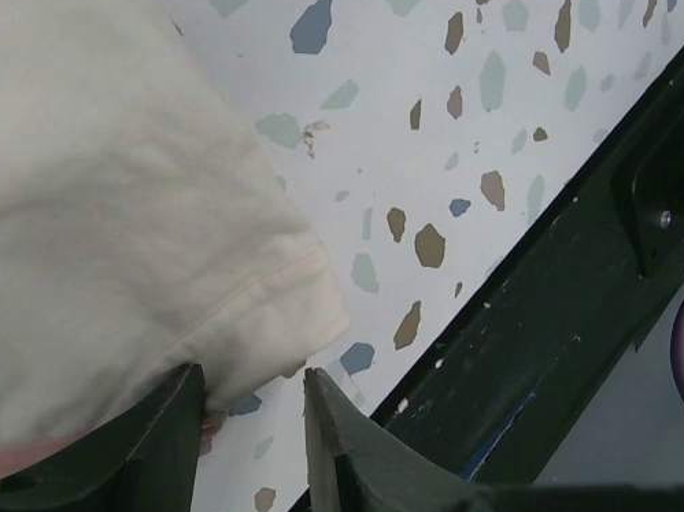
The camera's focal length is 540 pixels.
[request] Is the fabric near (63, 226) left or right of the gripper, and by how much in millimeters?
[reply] 42 millimeters left or so.
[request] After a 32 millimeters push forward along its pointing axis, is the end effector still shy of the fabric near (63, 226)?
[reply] No.
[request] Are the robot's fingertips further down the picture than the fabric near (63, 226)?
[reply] Yes.
